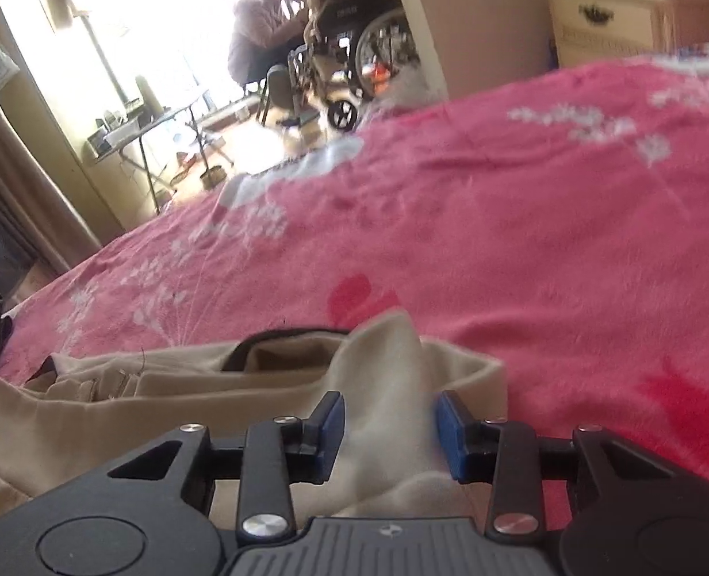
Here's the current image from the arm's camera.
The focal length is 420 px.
front-most of the spot at pixel (399,296), the spot at pixel (536,31): spot at pixel (399,296)
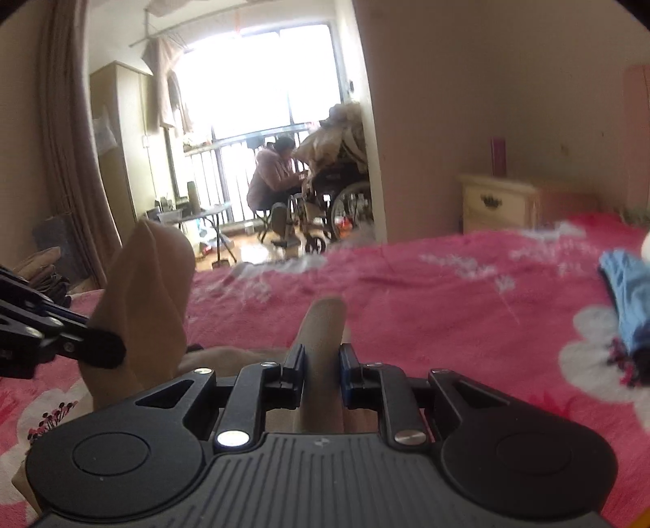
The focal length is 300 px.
front-most of the spot at pixel (408,368), the spot at pixel (183,89): spot at pixel (408,368)
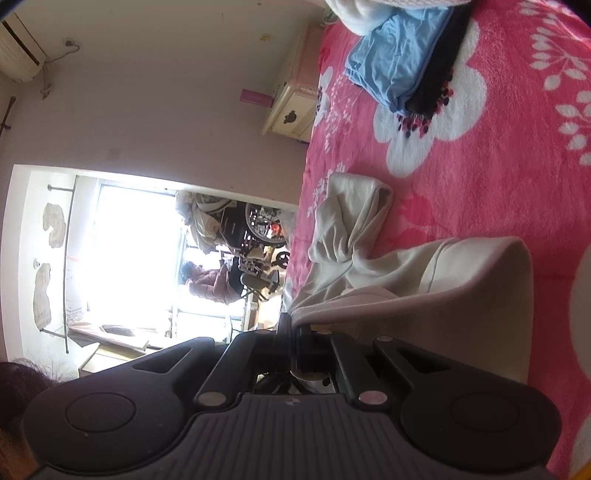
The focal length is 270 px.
front-most of the spot at pixel (146,114), the spot at pixel (172,48): spot at pixel (172,48)
